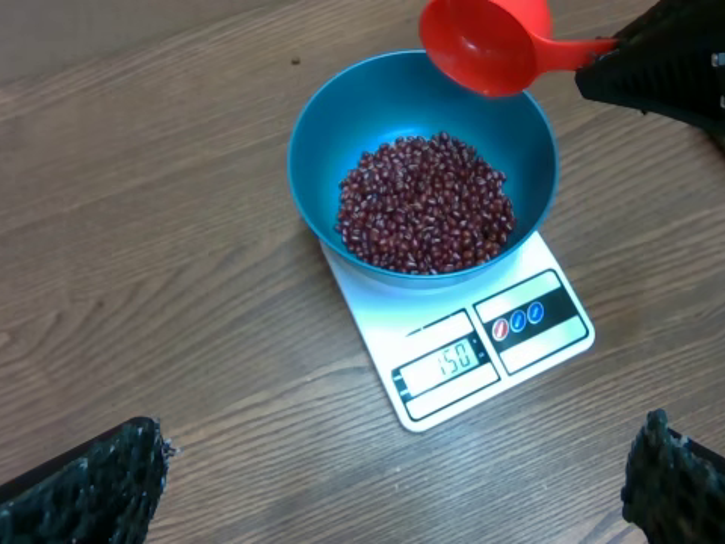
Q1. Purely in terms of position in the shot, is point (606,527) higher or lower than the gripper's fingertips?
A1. lower

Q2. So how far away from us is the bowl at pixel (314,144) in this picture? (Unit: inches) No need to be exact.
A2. 13 in

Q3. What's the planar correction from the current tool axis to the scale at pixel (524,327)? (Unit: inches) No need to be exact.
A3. right by 3 in, down by 5 in

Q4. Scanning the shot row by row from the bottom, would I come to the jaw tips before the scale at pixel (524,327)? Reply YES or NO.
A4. YES

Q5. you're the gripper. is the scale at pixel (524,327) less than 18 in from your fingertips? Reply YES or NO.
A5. YES

